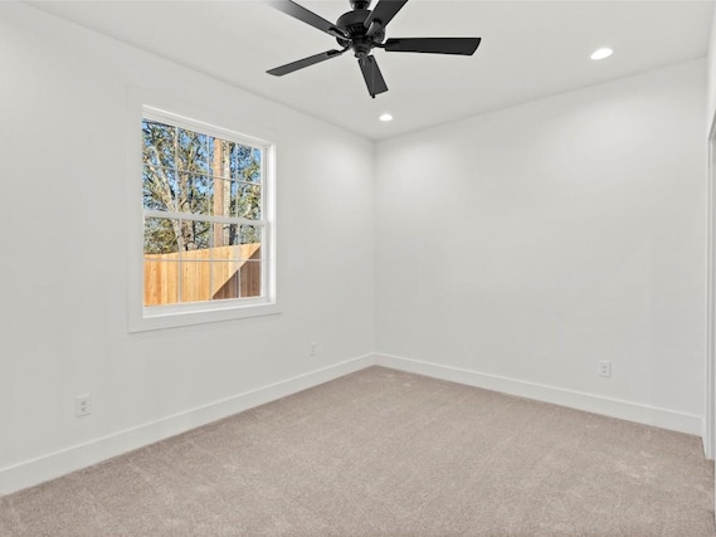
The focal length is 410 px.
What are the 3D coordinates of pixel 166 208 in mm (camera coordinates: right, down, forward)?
(-1404, -443, 2970)

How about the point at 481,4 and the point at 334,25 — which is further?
the point at 481,4

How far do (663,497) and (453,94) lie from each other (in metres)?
3.04

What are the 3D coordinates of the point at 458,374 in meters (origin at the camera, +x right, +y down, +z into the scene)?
(0.99, 1.05, 4.14)

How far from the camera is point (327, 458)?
2.55m

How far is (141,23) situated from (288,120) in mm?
1500

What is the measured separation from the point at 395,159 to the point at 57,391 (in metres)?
3.66

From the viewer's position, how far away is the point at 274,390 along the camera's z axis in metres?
3.60

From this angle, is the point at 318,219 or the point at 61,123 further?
the point at 318,219

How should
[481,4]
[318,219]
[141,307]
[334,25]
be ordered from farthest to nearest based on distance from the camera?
1. [318,219]
2. [141,307]
3. [481,4]
4. [334,25]

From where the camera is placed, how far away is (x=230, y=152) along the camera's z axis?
3.42 m

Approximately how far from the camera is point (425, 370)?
14.3 ft

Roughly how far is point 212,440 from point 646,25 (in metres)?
3.77

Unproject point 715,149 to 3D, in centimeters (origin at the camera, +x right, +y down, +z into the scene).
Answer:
(215, -72, 258)

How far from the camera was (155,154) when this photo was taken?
9.55 ft

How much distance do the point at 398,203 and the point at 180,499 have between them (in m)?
3.41

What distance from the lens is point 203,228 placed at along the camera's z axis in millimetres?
3216

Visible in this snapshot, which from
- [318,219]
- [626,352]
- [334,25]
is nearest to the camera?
[334,25]

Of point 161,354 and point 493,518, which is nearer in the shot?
point 493,518

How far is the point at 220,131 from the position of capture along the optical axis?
3.25 metres

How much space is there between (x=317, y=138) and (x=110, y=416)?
292 cm

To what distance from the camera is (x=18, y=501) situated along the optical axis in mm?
2056

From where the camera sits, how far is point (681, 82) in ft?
9.84
